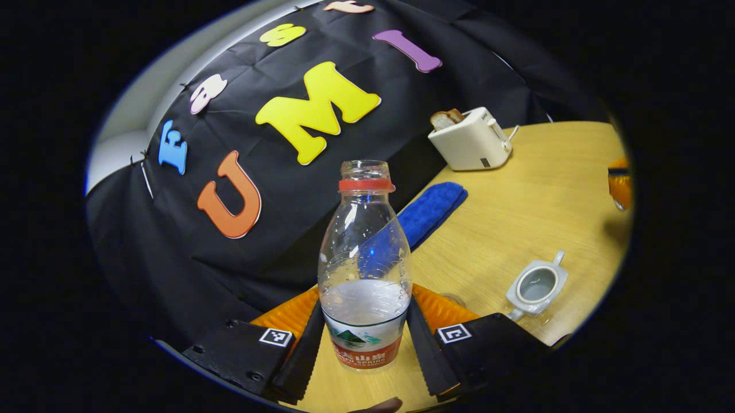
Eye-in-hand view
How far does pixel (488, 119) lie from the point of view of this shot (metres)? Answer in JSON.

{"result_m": 0.335}

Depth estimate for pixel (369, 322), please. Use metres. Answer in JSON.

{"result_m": 0.094}

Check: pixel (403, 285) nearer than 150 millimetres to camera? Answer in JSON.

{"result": true}

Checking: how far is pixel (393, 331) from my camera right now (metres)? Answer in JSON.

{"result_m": 0.100}

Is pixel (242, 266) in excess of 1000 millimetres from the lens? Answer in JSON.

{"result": false}

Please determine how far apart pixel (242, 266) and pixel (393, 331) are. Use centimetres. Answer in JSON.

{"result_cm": 73.8}

